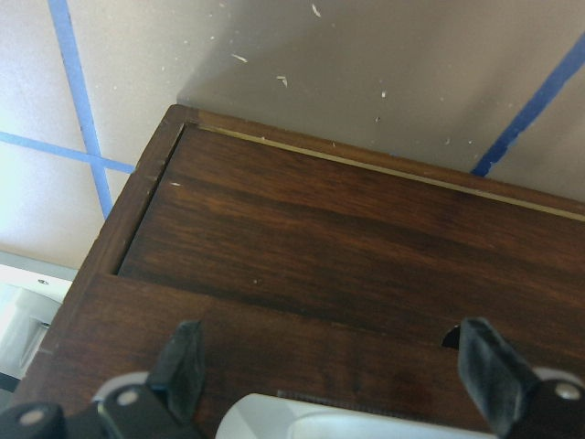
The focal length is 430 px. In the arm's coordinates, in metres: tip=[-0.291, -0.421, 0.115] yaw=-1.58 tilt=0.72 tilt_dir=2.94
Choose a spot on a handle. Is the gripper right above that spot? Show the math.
Handle: at (302, 422)
Spot straight below the gripper: (358, 112)
Gap right in the picture: about -0.005 m
Gap up in the picture: about -0.007 m
Picture right, in the arm's axes = (cos(yaw), sin(yaw)) = (cos(-1.58), sin(-1.58)) = (-0.009, -1.000)
Picture up, in the arm's axes = (-sin(yaw), cos(yaw)) = (1.000, -0.009)
Move = gap right * picture right + gap up * picture up = -0.005 * (-0.009, -1.000) + (-0.007) * (1.000, -0.009) = (-0.007, 0.005) m
New position = tip + move = (-0.291, -0.421) + (-0.007, 0.005) = (-0.298, -0.416) m
Distance to move = sqrt((-0.007)^2 + 0.005^2) = 0.009 m
Lined up (within 0.02 m)? 0.009 < 0.02, so yes
